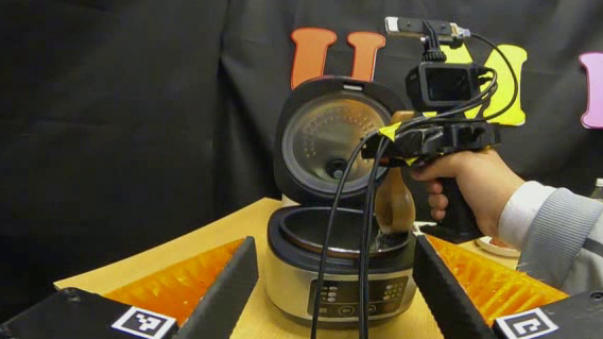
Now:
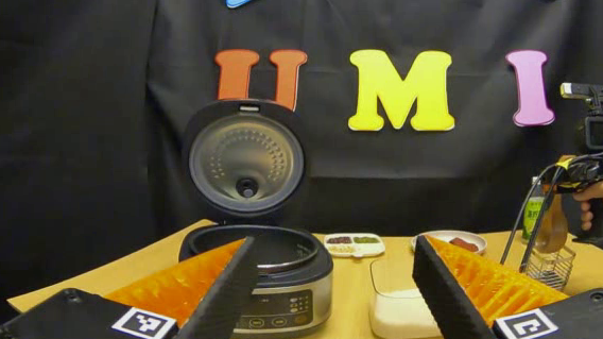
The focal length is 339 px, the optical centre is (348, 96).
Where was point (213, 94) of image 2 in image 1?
[288, 71]
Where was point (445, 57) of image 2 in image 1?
[520, 53]
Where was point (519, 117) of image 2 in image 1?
[587, 119]
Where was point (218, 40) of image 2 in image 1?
[295, 18]
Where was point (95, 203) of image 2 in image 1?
[152, 175]
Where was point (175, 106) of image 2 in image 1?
[248, 82]
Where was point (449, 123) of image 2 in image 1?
[520, 119]
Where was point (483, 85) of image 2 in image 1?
[555, 84]
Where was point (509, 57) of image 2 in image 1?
[581, 58]
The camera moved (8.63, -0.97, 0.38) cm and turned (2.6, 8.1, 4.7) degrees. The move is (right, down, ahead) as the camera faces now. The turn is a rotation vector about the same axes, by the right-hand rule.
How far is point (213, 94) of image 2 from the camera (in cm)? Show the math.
Match in image 1: (288, 71)
Lens distortion: too large to triangulate
Depth by eye ≈ 102.7 cm
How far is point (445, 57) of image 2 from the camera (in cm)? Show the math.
Match in image 1: (520, 53)
Lens distortion: too large to triangulate
Depth by eye ≈ 103.9 cm
